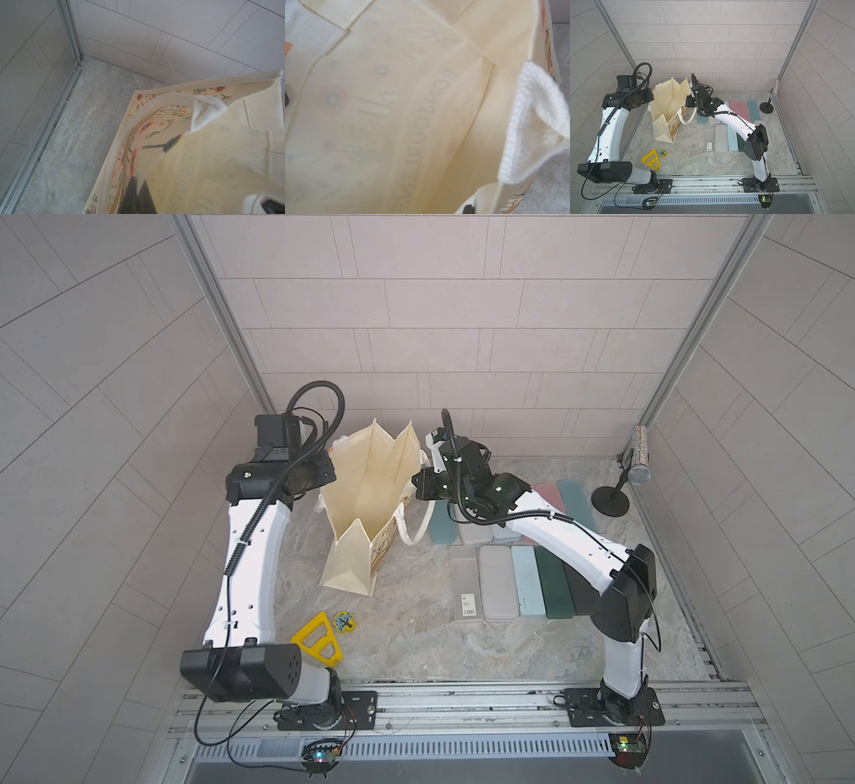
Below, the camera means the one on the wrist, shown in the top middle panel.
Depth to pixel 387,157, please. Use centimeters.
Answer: 27.5
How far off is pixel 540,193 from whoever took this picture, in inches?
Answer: 12.8
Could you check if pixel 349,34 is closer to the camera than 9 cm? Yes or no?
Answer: No
